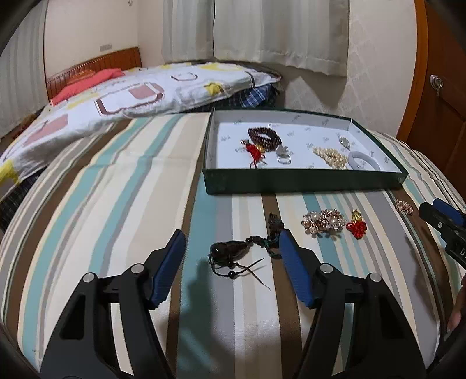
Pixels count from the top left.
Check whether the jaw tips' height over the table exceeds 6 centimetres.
no

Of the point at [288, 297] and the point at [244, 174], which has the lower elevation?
the point at [288, 297]

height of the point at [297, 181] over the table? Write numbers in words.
two centimetres

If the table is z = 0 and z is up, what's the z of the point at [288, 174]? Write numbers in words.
three centimetres

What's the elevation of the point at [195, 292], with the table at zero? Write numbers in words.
zero centimetres

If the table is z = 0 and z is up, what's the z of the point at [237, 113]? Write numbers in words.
two centimetres

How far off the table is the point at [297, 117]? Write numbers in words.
two centimetres

